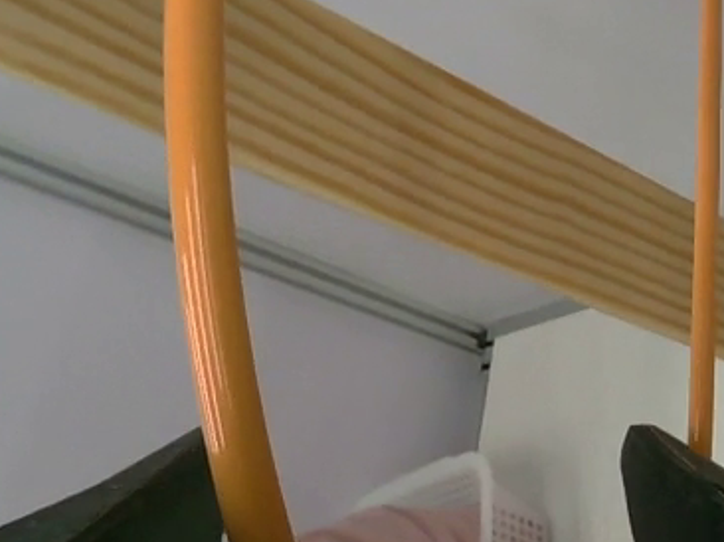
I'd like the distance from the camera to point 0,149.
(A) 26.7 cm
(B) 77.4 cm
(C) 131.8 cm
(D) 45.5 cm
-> B
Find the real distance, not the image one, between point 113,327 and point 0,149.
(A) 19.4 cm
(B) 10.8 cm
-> A
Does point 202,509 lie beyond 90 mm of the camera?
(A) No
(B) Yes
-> B
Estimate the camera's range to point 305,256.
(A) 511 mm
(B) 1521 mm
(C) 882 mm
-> C
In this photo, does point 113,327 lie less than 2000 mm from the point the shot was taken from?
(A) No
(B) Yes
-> B
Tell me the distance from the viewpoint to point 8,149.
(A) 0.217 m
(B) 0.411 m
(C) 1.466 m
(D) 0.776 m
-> D
